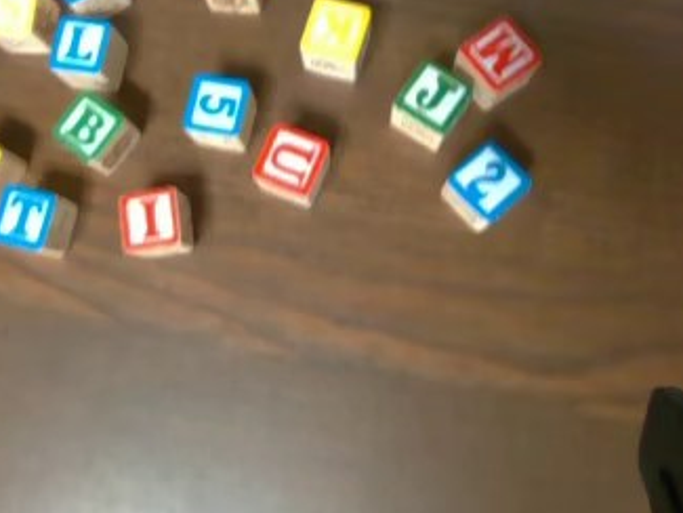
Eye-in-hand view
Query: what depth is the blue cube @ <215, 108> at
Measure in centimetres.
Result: Roughly 34.0 cm.
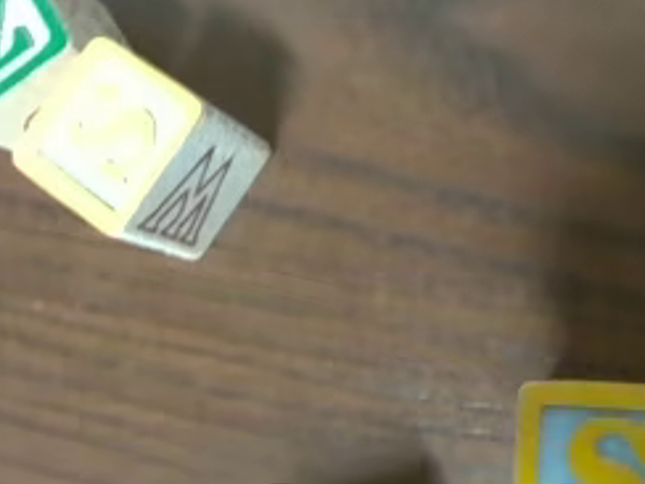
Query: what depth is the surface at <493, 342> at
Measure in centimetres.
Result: Roughly 16.7 cm.
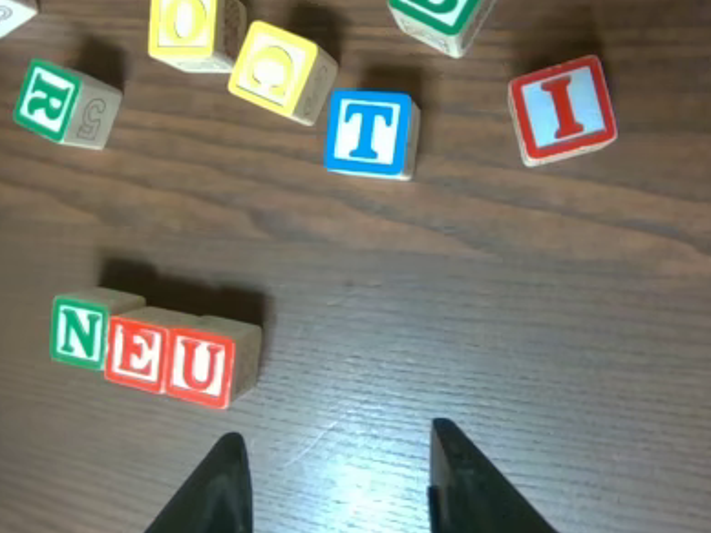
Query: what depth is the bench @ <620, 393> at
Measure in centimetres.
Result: Roughly 23.5 cm.
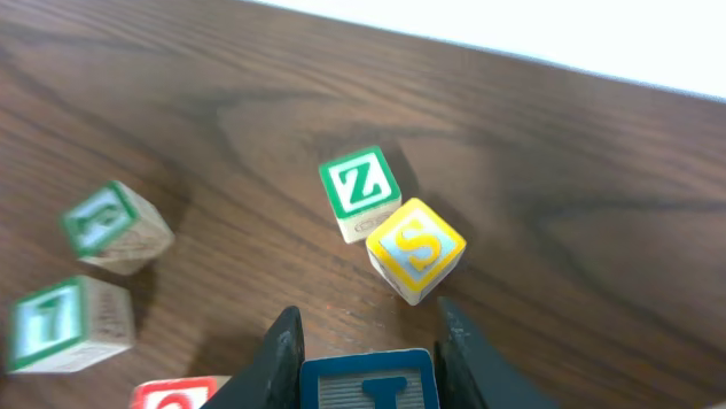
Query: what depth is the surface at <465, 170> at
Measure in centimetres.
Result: Roughly 19.7 cm.
